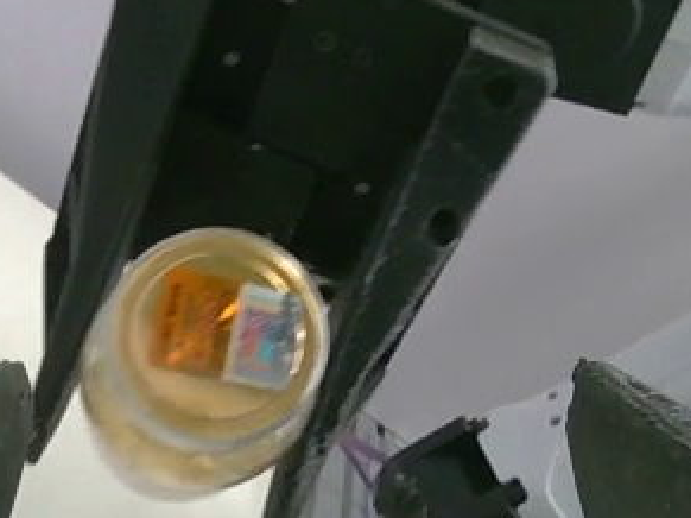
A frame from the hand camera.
How far away does point column 51, row 319 sit from the point where this was shot? (in cm) Round it. Answer in JSON.
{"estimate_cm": 22}
Estimate the camera's range to point column 314, row 74. (in cm) Round it. Answer in JSON.
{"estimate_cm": 22}
How far from point column 283, row 407 is point column 51, row 319? (in cm) Round it. Answer in JSON.
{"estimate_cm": 8}
camera to point column 283, row 407 distance pls
(in cm) Round it. Answer in JSON.
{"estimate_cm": 17}
